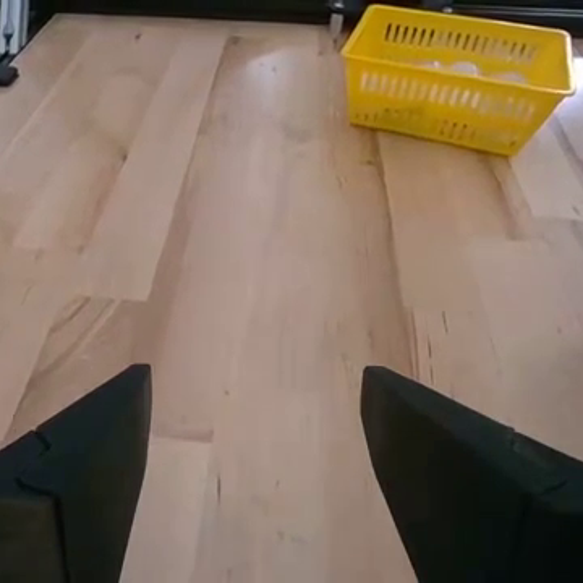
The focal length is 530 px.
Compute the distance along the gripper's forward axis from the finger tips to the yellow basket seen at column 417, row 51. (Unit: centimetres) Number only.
39.2

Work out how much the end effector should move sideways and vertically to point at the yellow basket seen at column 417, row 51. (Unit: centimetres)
right by 15.9, up by 9.5

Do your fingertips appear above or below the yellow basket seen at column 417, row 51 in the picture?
below

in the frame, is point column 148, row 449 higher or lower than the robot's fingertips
lower

